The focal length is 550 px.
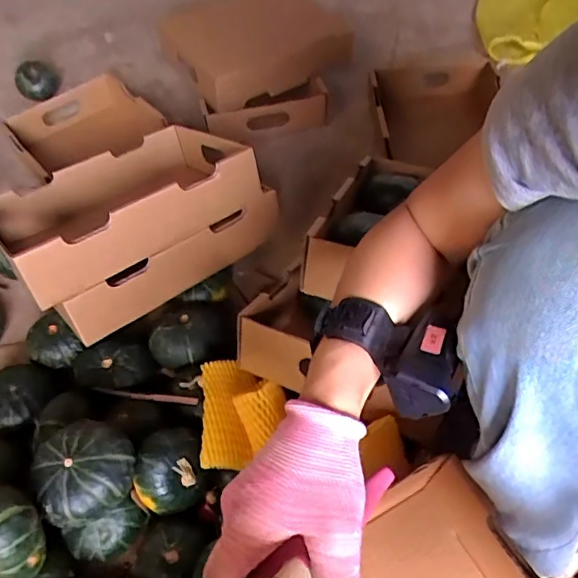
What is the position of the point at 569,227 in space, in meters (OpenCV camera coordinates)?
(0.128, -0.028, 0.251)

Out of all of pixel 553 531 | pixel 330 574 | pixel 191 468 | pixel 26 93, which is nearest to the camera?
pixel 330 574

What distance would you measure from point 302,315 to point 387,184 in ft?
0.735

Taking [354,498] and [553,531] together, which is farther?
[553,531]

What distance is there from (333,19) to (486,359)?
1.050 m

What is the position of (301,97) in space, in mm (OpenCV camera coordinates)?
(21, -320, 916)

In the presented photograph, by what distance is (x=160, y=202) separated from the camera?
0.589 meters

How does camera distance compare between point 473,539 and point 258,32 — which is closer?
point 473,539

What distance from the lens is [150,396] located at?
0.604 metres

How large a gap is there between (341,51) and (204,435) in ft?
2.529

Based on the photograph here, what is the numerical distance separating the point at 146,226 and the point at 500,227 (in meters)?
0.401

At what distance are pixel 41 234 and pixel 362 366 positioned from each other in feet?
1.774

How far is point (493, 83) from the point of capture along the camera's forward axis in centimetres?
89.7

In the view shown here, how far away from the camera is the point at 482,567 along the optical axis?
436 millimetres

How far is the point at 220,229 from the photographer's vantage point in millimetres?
666

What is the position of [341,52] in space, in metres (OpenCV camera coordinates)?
(0.098, -0.437, 1.010)

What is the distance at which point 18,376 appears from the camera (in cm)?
62.4

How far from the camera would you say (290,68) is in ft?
3.122

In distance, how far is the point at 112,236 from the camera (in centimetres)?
57.4

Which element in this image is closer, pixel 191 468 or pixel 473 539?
pixel 473 539

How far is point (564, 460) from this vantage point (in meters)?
0.318

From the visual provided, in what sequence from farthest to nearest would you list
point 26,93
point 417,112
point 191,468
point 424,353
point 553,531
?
point 26,93, point 417,112, point 191,468, point 553,531, point 424,353

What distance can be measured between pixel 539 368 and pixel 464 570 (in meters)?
0.249
